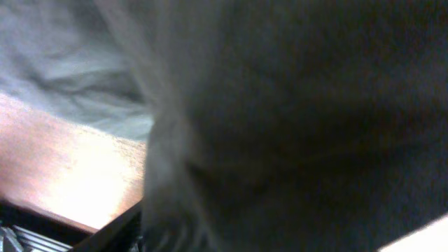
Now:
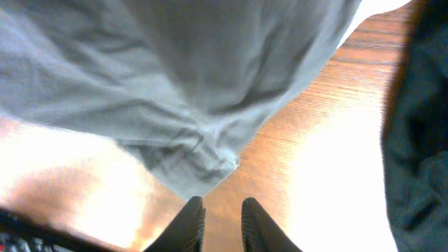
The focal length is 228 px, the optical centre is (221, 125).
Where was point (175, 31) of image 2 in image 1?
out of view
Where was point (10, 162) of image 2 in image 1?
out of view
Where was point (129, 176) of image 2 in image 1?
[108, 155]
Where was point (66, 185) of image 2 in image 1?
[21, 159]
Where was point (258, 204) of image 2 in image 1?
on the gripper
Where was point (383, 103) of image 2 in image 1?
out of view
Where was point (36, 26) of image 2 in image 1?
out of view
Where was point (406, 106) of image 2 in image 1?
out of view
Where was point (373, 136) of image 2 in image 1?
out of view
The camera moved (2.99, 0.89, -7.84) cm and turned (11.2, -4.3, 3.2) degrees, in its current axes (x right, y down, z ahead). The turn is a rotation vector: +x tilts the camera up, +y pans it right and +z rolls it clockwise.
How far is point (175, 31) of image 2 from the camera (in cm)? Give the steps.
In image 1: out of view, so can't triangulate
Depth by eye ≈ 18.7 cm
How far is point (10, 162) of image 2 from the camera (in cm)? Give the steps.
In image 1: out of view, so can't triangulate
Depth by eye ≈ 33.6 cm
